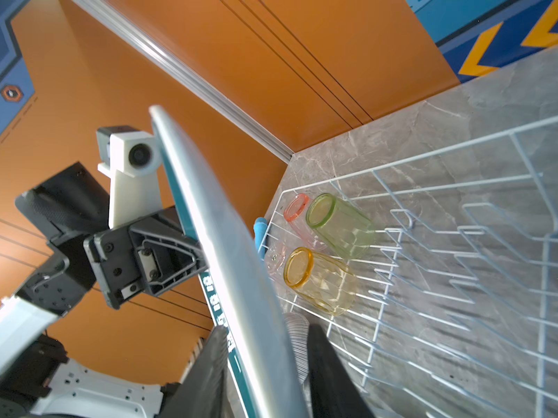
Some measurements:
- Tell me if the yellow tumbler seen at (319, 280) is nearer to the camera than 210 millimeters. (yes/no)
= No.
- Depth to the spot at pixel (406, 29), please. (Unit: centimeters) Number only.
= 41.3
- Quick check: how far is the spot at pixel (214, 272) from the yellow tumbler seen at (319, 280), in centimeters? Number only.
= 28.5
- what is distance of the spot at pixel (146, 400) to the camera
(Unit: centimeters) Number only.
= 45.6
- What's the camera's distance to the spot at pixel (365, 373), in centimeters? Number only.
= 32.8
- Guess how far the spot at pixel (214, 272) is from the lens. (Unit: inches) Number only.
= 3.5
